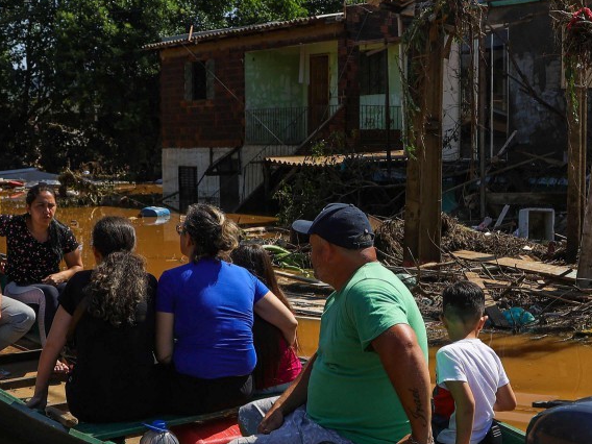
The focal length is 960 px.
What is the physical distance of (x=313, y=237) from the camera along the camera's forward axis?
159 inches

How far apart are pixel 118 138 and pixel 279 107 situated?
11254 mm

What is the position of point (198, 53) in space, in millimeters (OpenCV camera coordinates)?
(-2656, -4599, 26800)

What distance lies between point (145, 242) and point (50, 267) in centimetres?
1113

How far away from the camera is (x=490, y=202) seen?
680 inches

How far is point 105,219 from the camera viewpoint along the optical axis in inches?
231

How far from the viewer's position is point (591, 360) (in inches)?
340

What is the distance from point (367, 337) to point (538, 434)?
82 centimetres

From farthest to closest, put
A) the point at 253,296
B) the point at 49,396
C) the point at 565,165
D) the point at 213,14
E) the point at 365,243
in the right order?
the point at 213,14 → the point at 565,165 → the point at 49,396 → the point at 253,296 → the point at 365,243

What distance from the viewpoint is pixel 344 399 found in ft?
13.7

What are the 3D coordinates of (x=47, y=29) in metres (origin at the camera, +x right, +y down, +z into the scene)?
(-8.52, -6.58, 33.88)

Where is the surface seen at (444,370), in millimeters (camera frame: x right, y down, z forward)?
(693, 693, 4437)

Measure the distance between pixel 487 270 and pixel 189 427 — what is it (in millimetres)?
6386

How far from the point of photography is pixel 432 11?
10102 mm

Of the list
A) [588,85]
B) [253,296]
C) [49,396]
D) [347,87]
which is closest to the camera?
[253,296]

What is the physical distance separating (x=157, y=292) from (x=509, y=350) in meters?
4.69

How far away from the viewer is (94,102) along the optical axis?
32.4m

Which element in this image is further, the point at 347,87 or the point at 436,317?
the point at 347,87

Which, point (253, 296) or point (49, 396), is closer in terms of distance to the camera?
point (253, 296)

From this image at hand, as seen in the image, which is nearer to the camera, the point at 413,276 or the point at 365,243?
the point at 365,243

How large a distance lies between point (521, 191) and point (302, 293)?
7.31 meters

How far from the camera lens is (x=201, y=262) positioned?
17.5 ft

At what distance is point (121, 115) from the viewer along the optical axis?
32.3 metres
